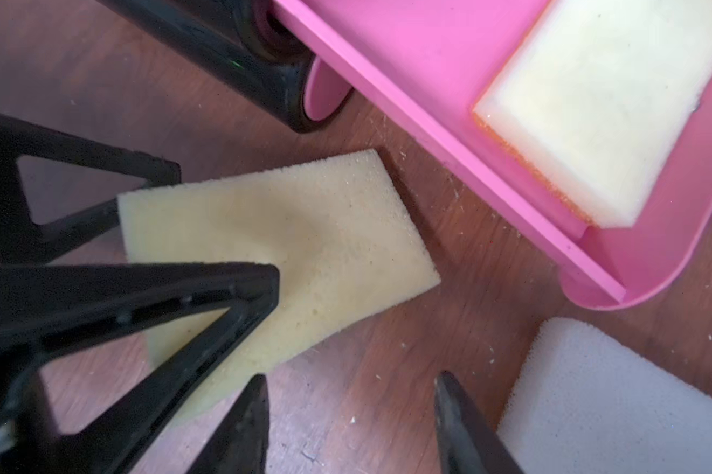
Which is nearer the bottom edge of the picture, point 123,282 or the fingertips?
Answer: The fingertips
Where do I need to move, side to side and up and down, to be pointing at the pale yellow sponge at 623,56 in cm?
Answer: 10.5 centimetres right, then 6.8 centimetres up
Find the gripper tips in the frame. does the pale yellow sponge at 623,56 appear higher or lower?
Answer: Higher
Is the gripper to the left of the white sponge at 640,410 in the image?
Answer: Yep
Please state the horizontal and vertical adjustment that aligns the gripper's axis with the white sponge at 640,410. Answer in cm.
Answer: 11.0 centimetres right, then 4.6 centimetres down
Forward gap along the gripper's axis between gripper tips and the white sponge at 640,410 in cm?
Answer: 2.8 centimetres
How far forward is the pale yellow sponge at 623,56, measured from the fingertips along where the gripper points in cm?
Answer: 8.8 centimetres
